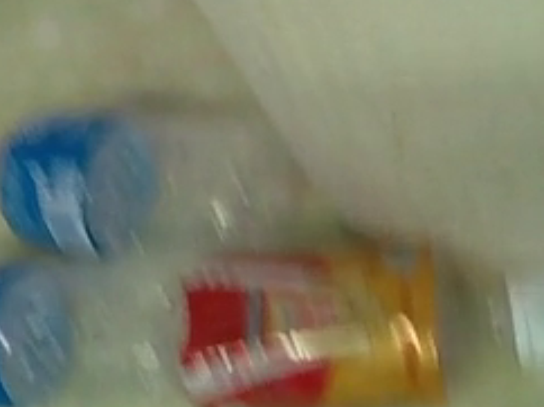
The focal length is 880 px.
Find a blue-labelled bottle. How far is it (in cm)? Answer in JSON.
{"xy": [115, 181], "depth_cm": 36.6}
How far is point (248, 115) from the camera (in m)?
0.43
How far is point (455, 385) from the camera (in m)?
0.33
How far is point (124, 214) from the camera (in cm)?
37.7
